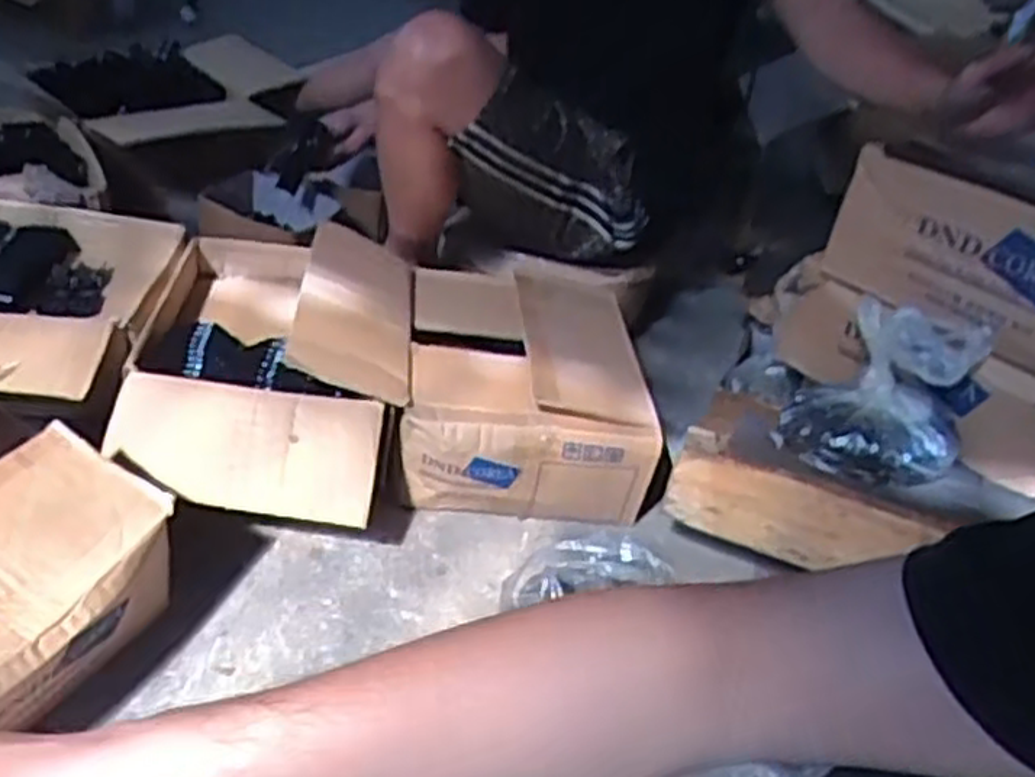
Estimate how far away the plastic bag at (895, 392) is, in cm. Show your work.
Endpoints: (910, 307), (855, 481)
Real size ≈ 18.0 cm
Size in the image = √((910 - 855)² + (481 - 307)²) = 182 px
Focal length ≈ 970 px
Depth = focal length × real size / size in the image = 970 × 18.0 / 182 = 95.9 cm
